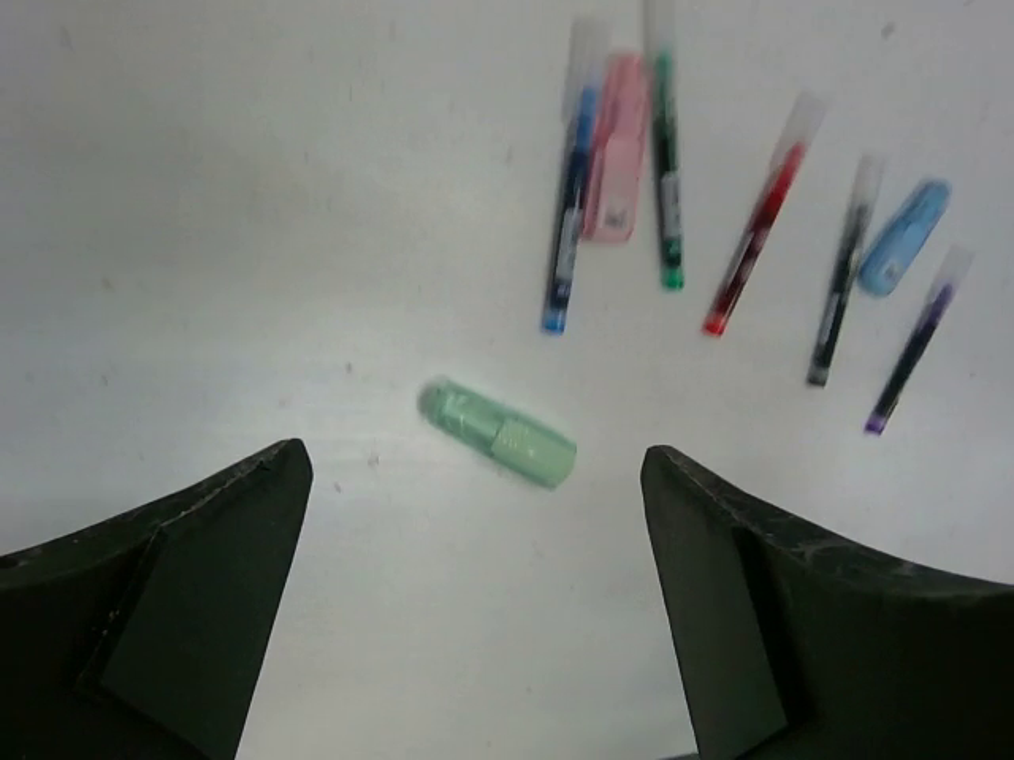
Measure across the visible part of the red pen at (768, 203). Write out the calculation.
Physical span: about 14.5 cm
Endpoints: (710, 334), (815, 97)
Apparent span = sqrt((815 - 710)^2 + (334 - 97)^2) = 259 px
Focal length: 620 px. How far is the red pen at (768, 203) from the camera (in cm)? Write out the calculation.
Distance from the camera = focal length * physical span / apparent span = 620 * 14.5 / 259 = 34.7 cm
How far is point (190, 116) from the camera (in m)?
0.225
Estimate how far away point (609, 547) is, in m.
0.358
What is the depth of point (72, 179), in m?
0.215
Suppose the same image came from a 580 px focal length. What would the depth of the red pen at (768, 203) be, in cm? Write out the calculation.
Distance from the camera = focal length * physical span / apparent span = 580 * 14.5 / 259 = 32.5 cm
